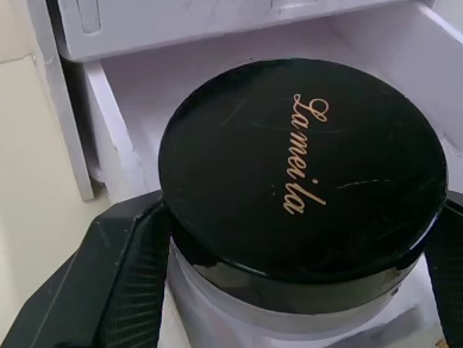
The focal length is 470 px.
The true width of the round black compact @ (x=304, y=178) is 1.9 in.
